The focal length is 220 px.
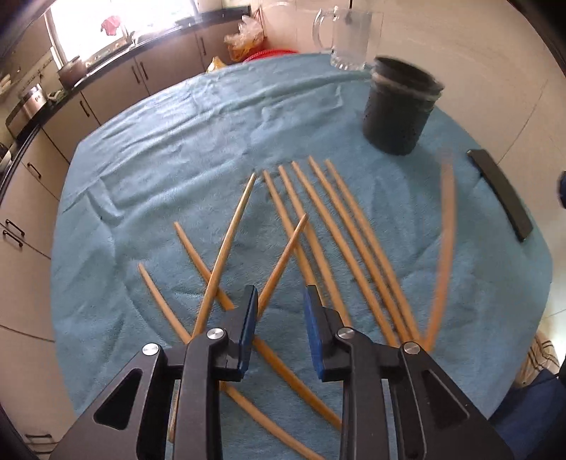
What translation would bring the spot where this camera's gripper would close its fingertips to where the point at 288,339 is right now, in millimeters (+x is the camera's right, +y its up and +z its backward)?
(5, -37, -9)

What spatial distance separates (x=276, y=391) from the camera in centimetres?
12.2

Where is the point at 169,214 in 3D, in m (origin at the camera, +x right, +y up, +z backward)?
(-0.108, 0.021, -0.189)

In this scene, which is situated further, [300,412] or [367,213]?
[367,213]

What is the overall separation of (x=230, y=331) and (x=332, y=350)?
0.137 ft

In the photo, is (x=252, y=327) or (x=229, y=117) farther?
(x=229, y=117)

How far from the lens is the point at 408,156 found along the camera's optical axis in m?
0.222

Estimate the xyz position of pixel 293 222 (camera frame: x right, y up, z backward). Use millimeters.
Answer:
(10, 11, -182)

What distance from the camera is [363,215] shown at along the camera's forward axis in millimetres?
178

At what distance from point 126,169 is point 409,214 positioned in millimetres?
338

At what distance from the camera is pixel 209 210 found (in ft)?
0.623

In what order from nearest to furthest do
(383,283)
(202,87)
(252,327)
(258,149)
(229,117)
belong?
(252,327) → (383,283) → (258,149) → (229,117) → (202,87)

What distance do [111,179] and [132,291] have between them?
17.2 centimetres

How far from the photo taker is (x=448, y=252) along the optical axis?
0.163 metres

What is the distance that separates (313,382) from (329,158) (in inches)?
8.13

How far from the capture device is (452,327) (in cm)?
13.1

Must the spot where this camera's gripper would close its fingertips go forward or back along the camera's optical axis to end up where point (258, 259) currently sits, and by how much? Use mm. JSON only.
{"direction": "forward", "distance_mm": 37}

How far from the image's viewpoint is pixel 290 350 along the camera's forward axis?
13.6 centimetres

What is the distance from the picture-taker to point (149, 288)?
156 millimetres

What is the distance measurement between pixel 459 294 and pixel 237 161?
0.257 metres

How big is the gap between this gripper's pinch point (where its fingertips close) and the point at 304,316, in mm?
33

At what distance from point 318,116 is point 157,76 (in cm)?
124.1

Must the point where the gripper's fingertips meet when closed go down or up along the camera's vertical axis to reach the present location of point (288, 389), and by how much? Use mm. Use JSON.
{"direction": "down", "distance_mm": 71}

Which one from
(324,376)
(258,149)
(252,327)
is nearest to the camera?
(324,376)

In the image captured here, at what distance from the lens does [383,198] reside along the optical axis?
192 mm

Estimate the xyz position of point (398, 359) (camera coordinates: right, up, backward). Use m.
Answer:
(0.043, -0.046, -0.063)

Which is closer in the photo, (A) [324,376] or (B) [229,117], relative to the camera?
(A) [324,376]
